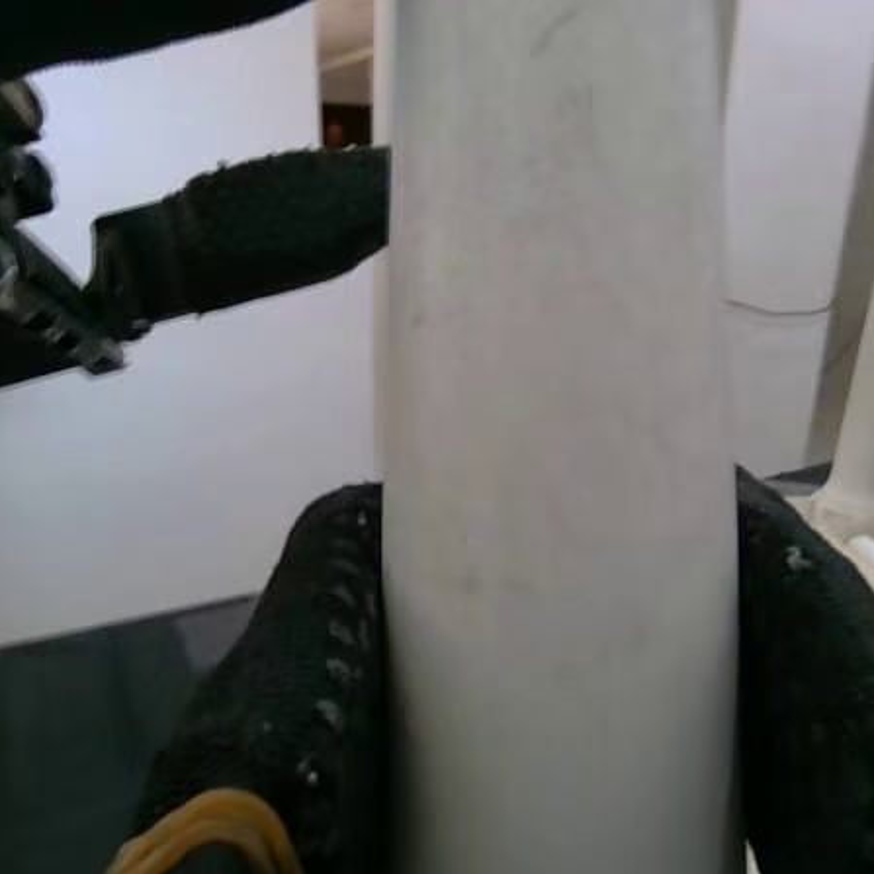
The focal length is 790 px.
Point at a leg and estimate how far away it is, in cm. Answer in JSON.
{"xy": [556, 470], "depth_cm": 6.3}
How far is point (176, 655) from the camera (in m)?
0.432
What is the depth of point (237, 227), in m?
0.141
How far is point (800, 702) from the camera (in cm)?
6.3
